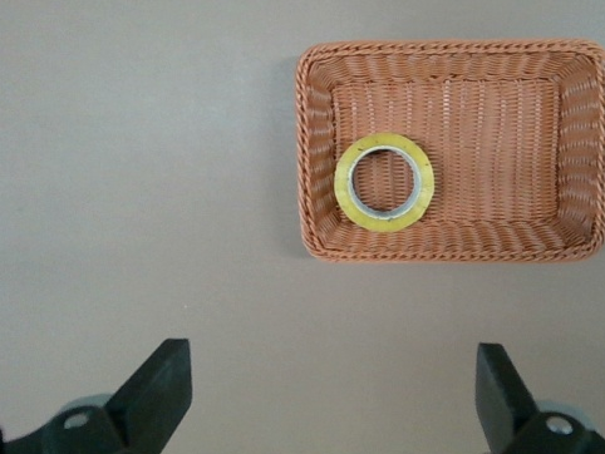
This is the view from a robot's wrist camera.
[INFO] the tape located at <384, 221> along-axis offset from the gripper tips: 40.9 centimeters.
[INFO] end effector lateral offset to the tape located at <384, 221>: Right by 3.2 centimeters.
